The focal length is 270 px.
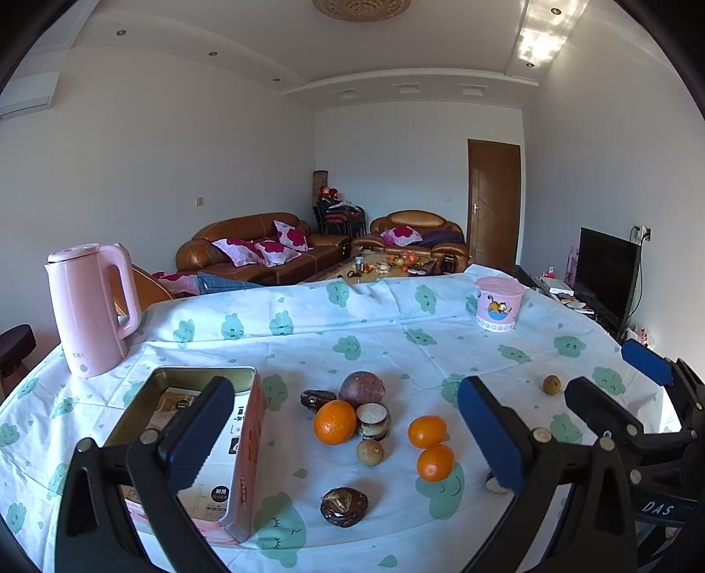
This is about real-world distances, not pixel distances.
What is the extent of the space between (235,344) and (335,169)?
4509 millimetres

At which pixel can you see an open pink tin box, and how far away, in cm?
(247, 457), 20.0 cm

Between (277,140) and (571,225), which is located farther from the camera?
(277,140)

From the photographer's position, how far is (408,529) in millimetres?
154

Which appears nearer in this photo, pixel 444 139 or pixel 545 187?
pixel 545 187

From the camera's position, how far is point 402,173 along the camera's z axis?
3.923 meters

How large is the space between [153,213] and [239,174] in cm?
127.2

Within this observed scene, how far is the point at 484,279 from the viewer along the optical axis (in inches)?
19.47

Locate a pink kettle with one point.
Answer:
(90, 309)

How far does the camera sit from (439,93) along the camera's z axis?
298.4cm

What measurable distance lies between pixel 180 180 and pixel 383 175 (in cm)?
308.9

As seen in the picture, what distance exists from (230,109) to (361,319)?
10.956 feet

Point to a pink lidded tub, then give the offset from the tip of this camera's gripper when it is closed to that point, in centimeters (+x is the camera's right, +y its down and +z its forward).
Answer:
(498, 309), offset (28.3, -2.1, 30.9)

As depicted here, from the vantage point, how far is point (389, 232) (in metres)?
3.502

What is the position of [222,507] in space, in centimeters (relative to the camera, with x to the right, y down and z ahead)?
(-10.7, 17.9, 16.6)

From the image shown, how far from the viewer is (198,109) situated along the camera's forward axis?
2.021m

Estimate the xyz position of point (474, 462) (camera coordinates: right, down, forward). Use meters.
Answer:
(0.128, 0.159, 0.209)

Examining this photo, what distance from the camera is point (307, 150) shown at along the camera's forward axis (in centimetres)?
404.7

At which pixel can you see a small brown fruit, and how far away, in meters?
[369, 452], 0.217 meters

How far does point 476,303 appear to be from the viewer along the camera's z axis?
0.545m

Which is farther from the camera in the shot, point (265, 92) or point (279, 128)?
point (279, 128)

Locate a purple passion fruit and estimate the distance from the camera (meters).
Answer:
(361, 388), 0.277 meters
